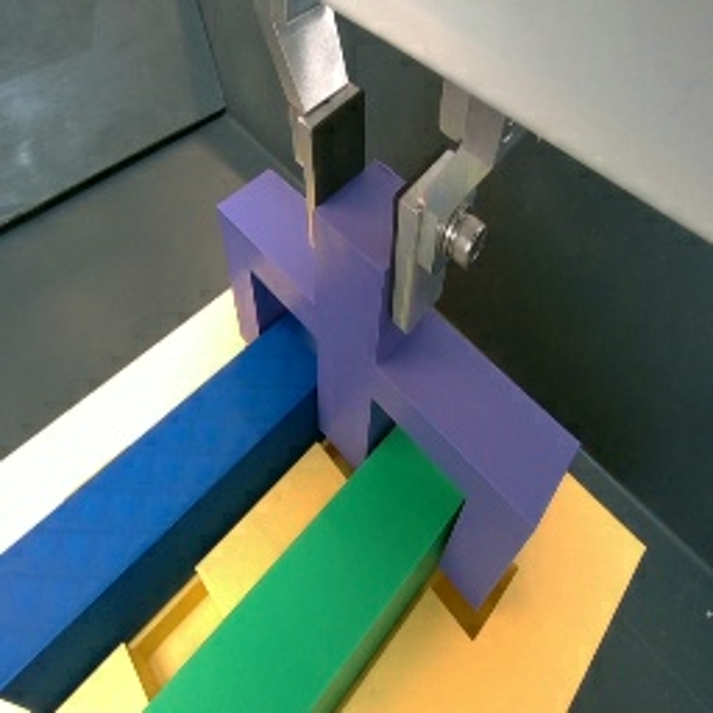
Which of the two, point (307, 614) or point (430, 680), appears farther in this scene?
point (430, 680)

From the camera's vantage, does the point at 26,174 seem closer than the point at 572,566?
No

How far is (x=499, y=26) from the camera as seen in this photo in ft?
0.222

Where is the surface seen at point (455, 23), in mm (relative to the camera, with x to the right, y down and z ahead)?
(18, -42, 72)

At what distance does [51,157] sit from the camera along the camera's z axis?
1.261 feet

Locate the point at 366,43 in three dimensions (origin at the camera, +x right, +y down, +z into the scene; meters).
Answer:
(0.013, -0.170, 0.313)

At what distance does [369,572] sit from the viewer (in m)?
0.149

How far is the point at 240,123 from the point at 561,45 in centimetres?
44.2

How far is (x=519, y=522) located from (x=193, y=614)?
14.8 centimetres

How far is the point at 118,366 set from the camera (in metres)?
0.302

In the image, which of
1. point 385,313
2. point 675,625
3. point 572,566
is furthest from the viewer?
point 675,625

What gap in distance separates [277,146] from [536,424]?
1.137ft

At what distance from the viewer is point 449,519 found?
158 millimetres

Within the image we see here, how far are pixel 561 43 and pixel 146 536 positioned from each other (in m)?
0.168

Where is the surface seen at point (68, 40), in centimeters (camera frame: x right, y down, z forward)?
(-25.7, -21.7, 39.4)

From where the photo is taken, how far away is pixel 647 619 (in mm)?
226

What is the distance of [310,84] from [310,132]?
11mm

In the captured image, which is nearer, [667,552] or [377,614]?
[377,614]

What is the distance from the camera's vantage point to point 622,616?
226 millimetres

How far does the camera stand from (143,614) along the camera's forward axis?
0.176 m

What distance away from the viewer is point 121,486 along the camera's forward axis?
0.171 m

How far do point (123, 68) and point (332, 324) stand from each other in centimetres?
38.5

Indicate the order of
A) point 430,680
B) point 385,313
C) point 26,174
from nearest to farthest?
point 385,313 → point 430,680 → point 26,174
